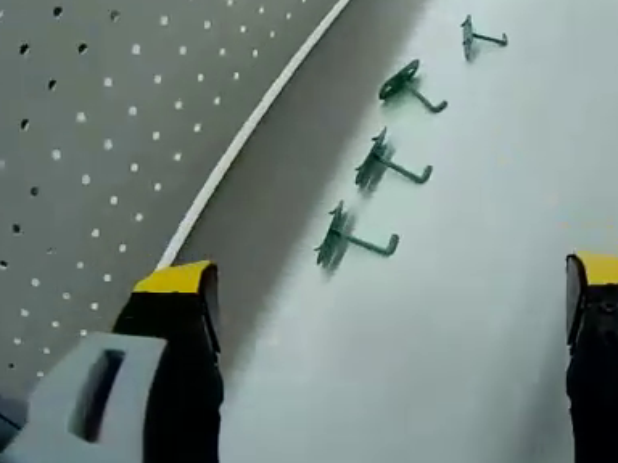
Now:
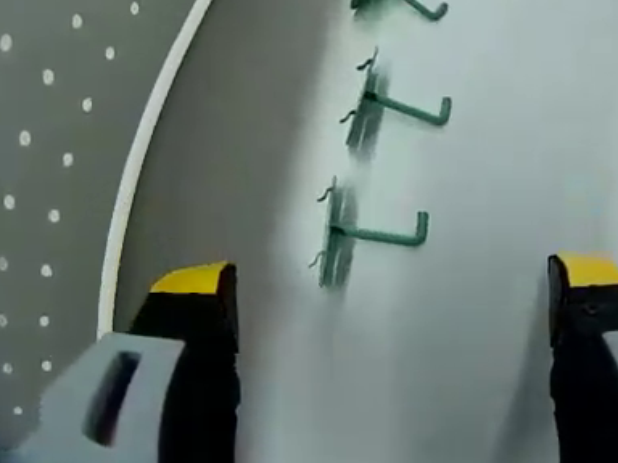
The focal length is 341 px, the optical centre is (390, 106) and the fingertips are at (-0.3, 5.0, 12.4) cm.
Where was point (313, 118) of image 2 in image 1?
[335, 177]
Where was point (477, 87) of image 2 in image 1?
[456, 162]
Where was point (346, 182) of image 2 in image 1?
[351, 209]
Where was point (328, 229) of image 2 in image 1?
[329, 230]
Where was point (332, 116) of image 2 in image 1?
[351, 168]
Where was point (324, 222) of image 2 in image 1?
[328, 226]
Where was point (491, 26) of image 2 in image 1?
[479, 120]
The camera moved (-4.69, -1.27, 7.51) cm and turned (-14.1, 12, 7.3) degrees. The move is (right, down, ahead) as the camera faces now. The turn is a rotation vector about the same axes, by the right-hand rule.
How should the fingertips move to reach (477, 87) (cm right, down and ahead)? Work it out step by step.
Match in image 1: (456, 162)
Lens distortion: small
Corrected for the turn = (456, 162) rotated by (14.1, -12, -7.3) degrees = (384, 73)
Disparity in x = 384 - 477 = -93 px
Pixels from centre = 384 - 390 = -6 px
Depth = (focal length * move right - pixels from centre * move ahead) / disparity = (341 * (-4.69) - (-6) * 7.51) / (-93) = (-1599.29 - (-45.06)) / (-93) = -1554.23 / (-93) = 16.7 cm
Right of the camera ≈ 4.4 cm
Down from the camera ≈ -1.0 cm
Offset = (right, down, depth) - fingertips = (4.4, -1.0, 16.7) - (-0.3, 5.0, 12.4) = (4.7, -6.0, 4.3) cm
Would closing now pinch that exact spot? no
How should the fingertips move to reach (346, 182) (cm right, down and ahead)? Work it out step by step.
Match in image 1: (351, 209)
Lens distortion: small
Corrected for the turn = (351, 209) rotated by (14.1, -12, -7.3) degrees = (287, 133)
Disparity in x = 287 - 346 = -59 px
Pixels from centre = 287 - 390 = -103 px
Depth = (focal length * move right - pixels from centre * move ahead) / disparity = (341 * (-4.69) - (-103) * 7.51) / (-59) = (-1599.29 - (-773.53)) / (-59) = -825.76 / (-59) = 14.0 cm
Right of the camera = (x - centre x) * depth / focal length = (346 - 390) * 14.0 / 341 = -1.8 cm
Down from the camera = (y - centre y) * depth / focal length = (182 - 106) * 14.0 / 341 = 3.1 cm
Offset = (right, down, depth) - fingertips = (-1.8, 3.1, 14.0) - (-0.3, 5.0, 12.4) = (-1.5, -1.9, 1.6) cm
Would closing now pinch that exact spot? no
